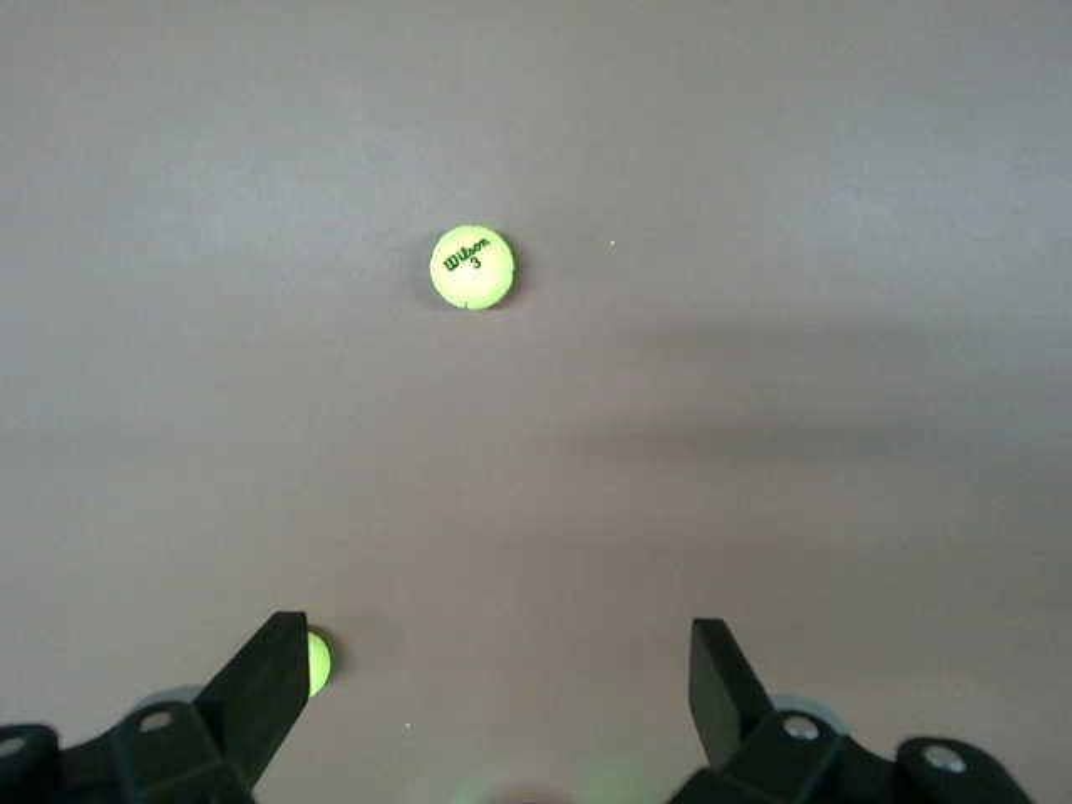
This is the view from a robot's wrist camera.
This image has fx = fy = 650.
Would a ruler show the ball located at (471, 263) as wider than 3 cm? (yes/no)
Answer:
Yes.
